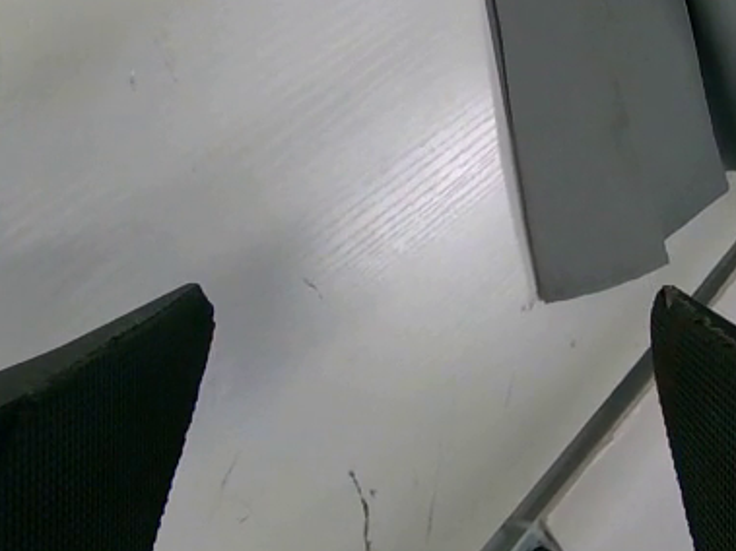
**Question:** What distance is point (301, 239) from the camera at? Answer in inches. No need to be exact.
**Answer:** 12 in

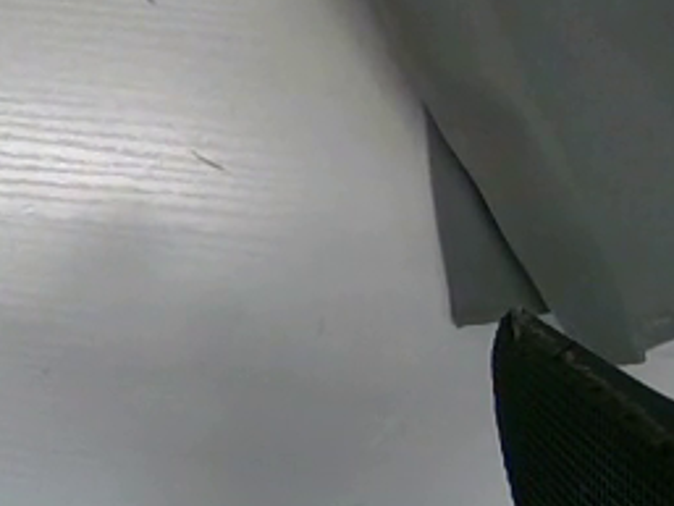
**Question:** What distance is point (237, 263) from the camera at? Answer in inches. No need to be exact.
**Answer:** 14 in

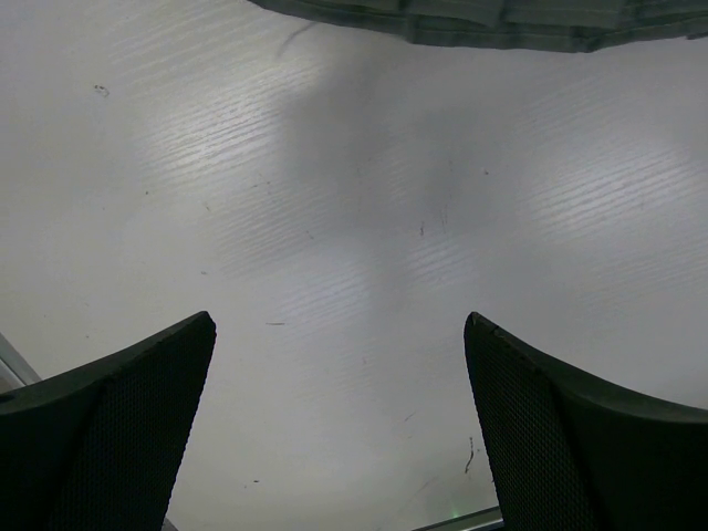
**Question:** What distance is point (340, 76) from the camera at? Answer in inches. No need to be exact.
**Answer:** 9 in

